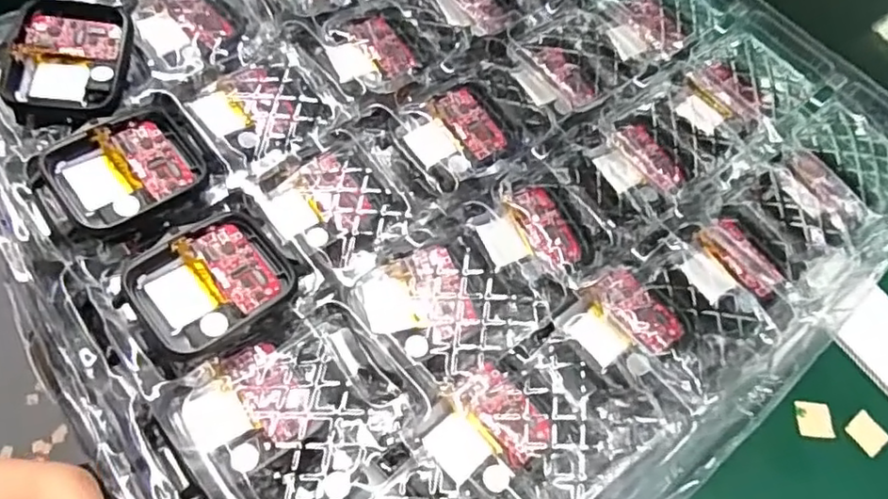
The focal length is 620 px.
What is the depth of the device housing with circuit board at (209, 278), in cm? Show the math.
Opposite edges: (144, 325), (268, 239)
Physical size ~ 4.6 cm
Size in the image = sqrt((268 - 144)**2 + (325 - 239)**2) = 151 px
Depth = focal length * physical size / size in the image = 620 * 4.6 / 151 = 18.9 cm
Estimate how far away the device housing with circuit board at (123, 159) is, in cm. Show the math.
Opposite edges: (57, 200), (190, 125)
Physical size ~ 5.0 cm
Size in the image = sqrt((190 - 57)**2 + (200 - 125)**2) = 153 px
Depth = focal length * physical size / size in the image = 620 * 5.0 / 153 = 20.3 cm
